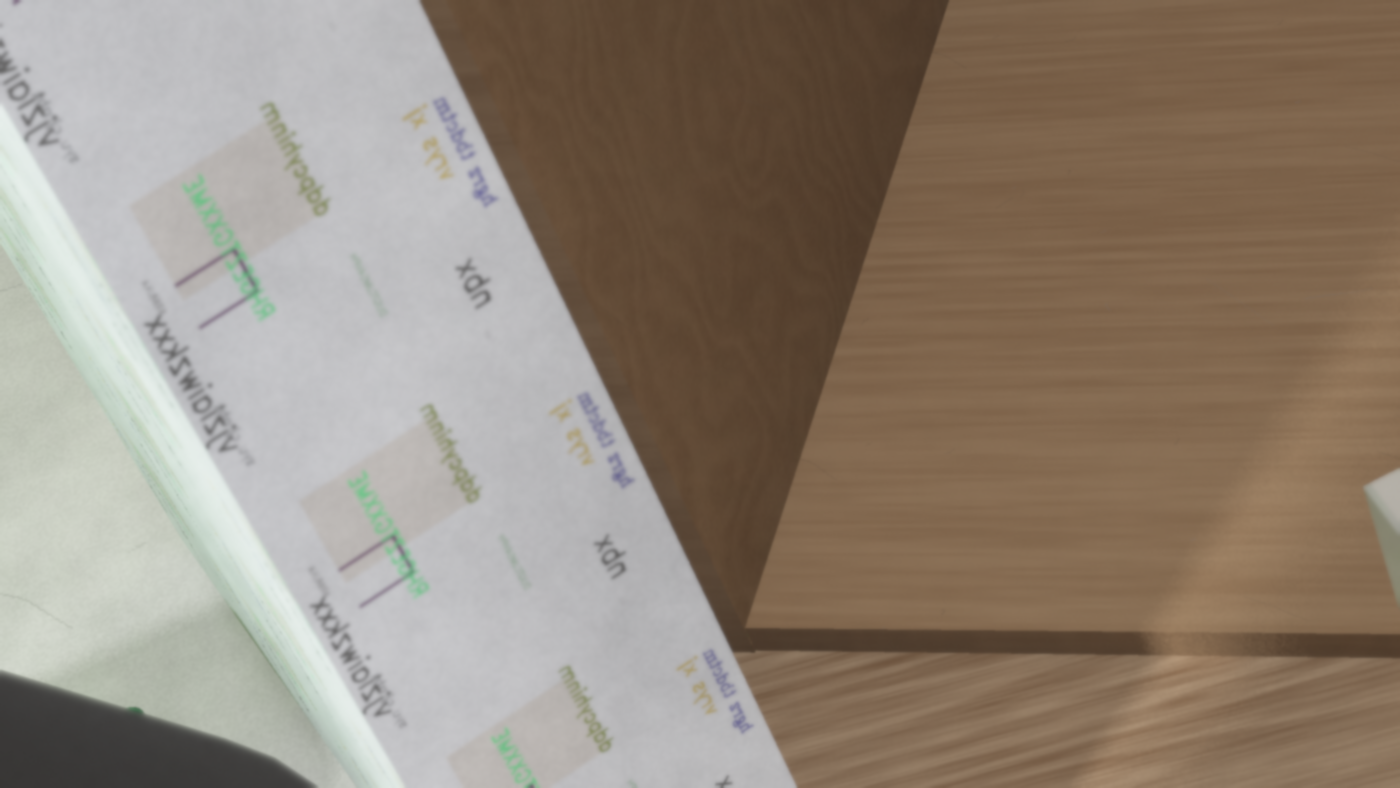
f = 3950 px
Q1. Which of point <775, 726> and point <53, 259> is the camera farther from?
A) point <775, 726> B) point <53, 259>
A1. A)

Q2. Where along the depth axis is point <644, 435>, counting from the camera?
A) 704 millimetres B) 1379 millimetres
A2. A)

Q3. Is distance camera to point <1073, 143> smaller than 400 millimetres?
A) Yes B) No
A3. B)

Q4. Point <421, 598> — depth?
A) 794 millimetres B) 1558 millimetres C) 566 millimetres D) 1112 millimetres
A4. C)

Q5. What depth does the camera see point <682, 546> at?
A) 1386 millimetres B) 2647 millimetres C) 5055 millimetres D) 726 millimetres
A5. D)

Q6. At what distance from the camera does point <276, 763> appear?
A) 95 millimetres B) 432 millimetres C) 203 millimetres
A6. B)

